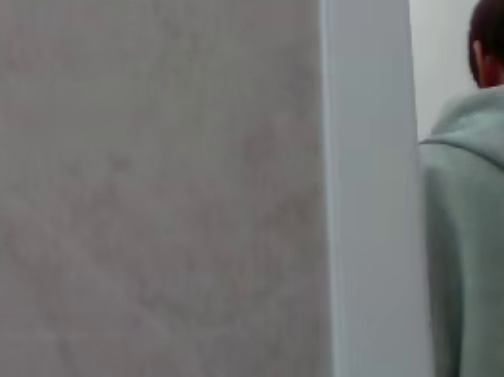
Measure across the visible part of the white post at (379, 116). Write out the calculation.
Real size ≈ 6.2 cm
Edge pixels: (320, 119), (414, 115)
Apparent size = sqrt((414 - 320)^2 + (119 - 115)^2) = 94 px
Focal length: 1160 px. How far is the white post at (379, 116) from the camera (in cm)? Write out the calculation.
Depth = focal length * real size / apparent size = 1160 * 6.2 / 94 = 76.5 cm
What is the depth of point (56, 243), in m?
0.665
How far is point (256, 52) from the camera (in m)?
0.739
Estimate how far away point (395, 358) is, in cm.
67.9
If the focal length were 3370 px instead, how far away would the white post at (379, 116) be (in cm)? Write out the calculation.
Depth = focal length * real size / apparent size = 3370 * 6.2 / 94 = 222.3 cm
